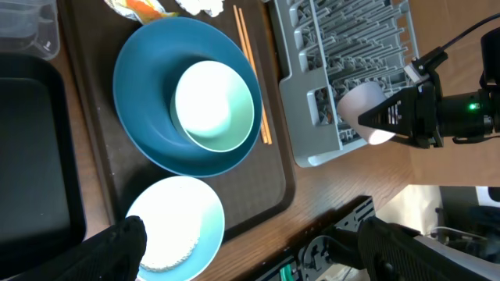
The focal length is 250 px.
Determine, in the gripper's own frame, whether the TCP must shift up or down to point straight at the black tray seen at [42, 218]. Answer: Move down.
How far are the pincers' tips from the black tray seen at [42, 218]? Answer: It's 25.6 cm.
